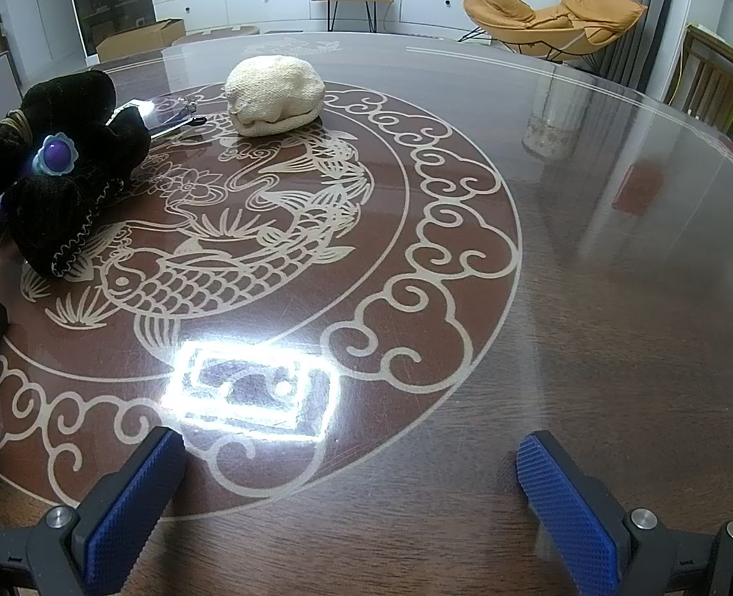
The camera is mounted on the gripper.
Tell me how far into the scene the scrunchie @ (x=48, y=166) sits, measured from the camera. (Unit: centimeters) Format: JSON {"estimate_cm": 13}
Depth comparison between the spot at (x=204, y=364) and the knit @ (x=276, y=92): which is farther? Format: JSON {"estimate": "knit @ (x=276, y=92)"}
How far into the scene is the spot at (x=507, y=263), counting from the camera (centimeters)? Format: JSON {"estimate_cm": 16}
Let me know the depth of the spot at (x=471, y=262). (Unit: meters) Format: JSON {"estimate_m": 0.16}
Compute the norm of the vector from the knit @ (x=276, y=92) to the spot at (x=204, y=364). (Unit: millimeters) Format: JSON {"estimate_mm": 157}
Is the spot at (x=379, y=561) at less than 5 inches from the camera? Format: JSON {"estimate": true}
